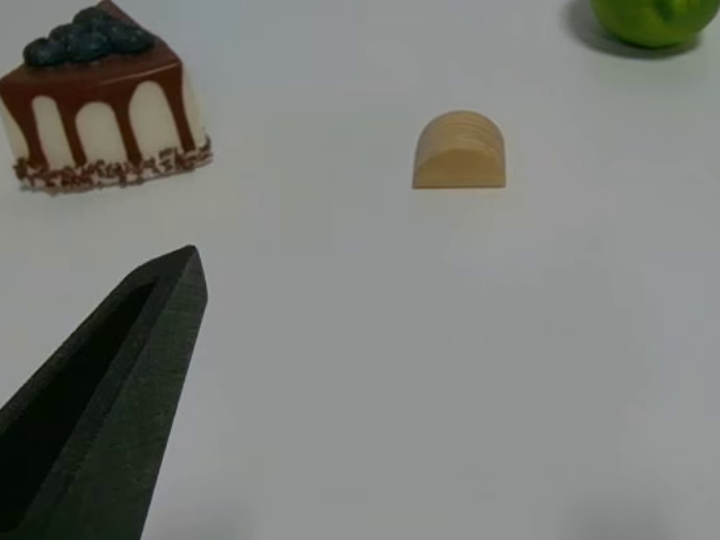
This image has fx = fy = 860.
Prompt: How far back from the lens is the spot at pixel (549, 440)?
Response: 23.5 cm.

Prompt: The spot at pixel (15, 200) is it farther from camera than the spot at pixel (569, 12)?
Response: No.

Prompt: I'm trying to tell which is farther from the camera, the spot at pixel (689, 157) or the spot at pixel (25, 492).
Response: The spot at pixel (689, 157).

